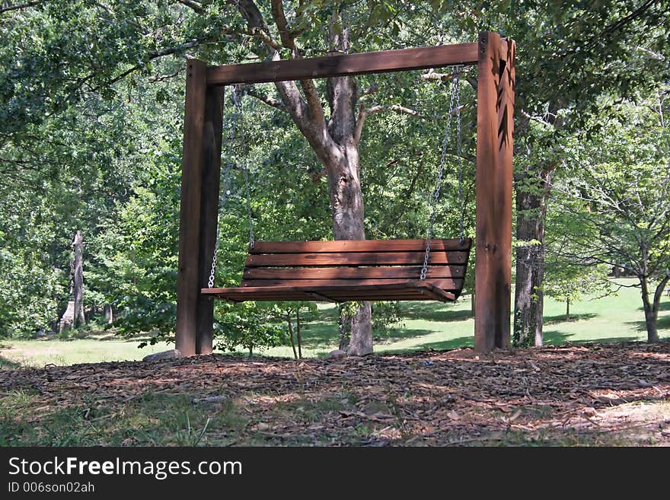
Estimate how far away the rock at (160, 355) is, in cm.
700.8
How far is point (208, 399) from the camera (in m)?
4.79
